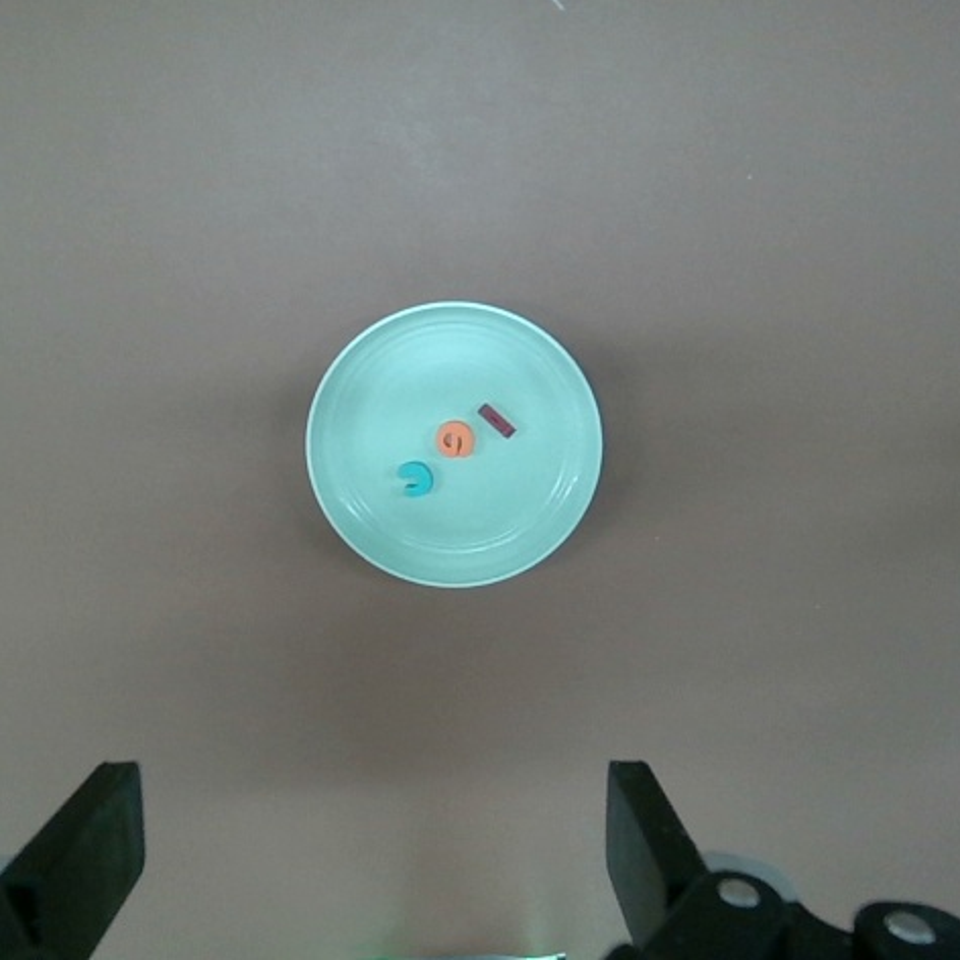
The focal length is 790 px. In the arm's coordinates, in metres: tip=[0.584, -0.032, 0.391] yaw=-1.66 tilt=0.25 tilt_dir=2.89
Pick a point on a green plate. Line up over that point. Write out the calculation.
Green plate: at (417, 371)
Going straight down, the gripper lands at: (434, 383)
Offset right in the picture: about -0.011 m
Offset up in the picture: about 0.009 m
Picture right, in the arm's axes = (cos(yaw), sin(yaw)) = (cos(-1.66), sin(-1.66)) = (-0.089, -0.996)
Picture up, in the arm's axes = (-sin(yaw), cos(yaw)) = (0.996, -0.089)
Move = offset right * picture right + offset up * picture up = -0.011 * (-0.089, -0.996) + 0.009 * (0.996, -0.089) = (0.010, 0.010) m
Target = tip + move = (0.584, -0.032) + (0.010, 0.010) = (0.594, -0.022) m
Length of the move = sqrt(0.010^2 + 0.010^2) = 0.014 m
Already lined up (within 0.02 m)? 0.014 < 0.02, so yes
